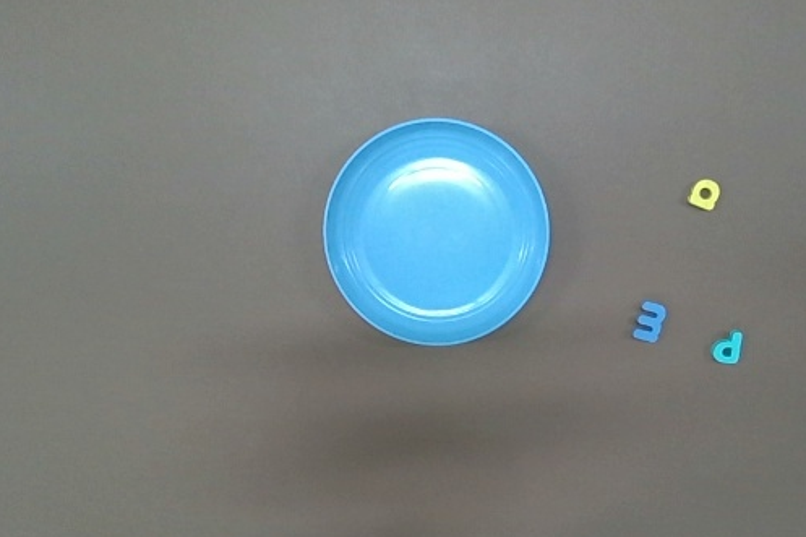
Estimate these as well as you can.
(1) For my lab report, what is the width of the blue plate at (438, 211) in mm?
Solution: 198 millimetres
